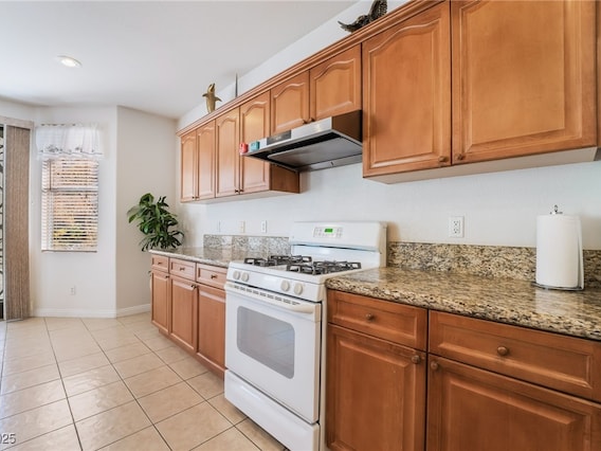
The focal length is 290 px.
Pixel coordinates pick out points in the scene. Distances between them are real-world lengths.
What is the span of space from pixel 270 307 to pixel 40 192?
3799 mm

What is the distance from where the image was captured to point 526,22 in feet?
3.75

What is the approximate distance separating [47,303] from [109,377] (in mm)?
2298

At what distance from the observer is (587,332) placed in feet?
2.55

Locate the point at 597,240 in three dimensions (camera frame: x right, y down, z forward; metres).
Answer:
(1.25, 0.06, 1.24)

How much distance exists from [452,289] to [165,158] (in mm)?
4072

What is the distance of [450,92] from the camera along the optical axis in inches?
51.9

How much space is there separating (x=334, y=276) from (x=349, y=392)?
52 cm

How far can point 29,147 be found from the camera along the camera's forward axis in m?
3.48

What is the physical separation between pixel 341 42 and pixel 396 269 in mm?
1363

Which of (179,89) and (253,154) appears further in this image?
(179,89)

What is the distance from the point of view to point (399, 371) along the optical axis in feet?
3.74

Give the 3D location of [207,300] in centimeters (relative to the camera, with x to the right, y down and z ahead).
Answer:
(-71, 57, 220)

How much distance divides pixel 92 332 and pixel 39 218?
170 cm

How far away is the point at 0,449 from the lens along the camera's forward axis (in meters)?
1.45

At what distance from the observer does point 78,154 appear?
3510 mm

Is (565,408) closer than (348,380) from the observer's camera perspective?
Yes

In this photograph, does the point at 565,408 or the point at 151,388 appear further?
the point at 151,388

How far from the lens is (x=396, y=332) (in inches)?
45.1

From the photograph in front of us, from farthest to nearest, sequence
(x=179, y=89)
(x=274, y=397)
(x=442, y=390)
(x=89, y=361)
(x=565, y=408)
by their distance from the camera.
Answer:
(x=179, y=89)
(x=89, y=361)
(x=274, y=397)
(x=442, y=390)
(x=565, y=408)

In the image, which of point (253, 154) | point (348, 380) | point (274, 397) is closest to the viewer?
point (348, 380)

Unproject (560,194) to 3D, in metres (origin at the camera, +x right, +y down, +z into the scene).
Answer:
(1.17, -0.14, 1.32)

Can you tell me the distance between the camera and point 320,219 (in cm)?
225
